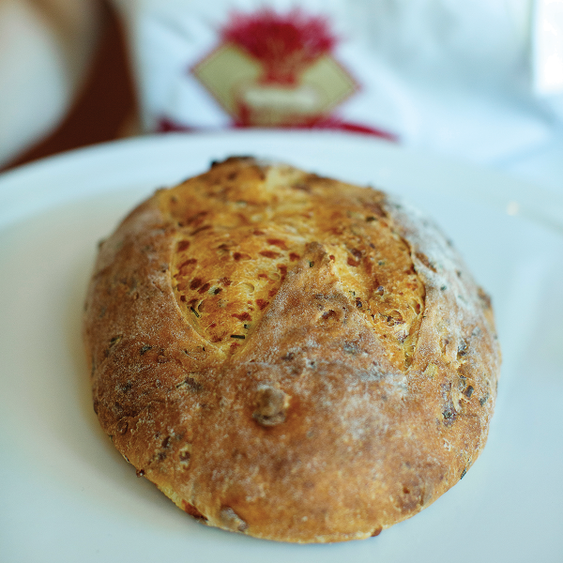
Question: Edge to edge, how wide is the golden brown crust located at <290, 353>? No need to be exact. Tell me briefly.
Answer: Approximately 0.16 m.

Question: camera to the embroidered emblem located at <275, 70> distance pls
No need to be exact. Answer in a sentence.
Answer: It's roughly 0.56 m from the lens.

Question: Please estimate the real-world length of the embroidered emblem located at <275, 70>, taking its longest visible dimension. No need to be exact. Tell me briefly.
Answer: Maybe 0.10 m.

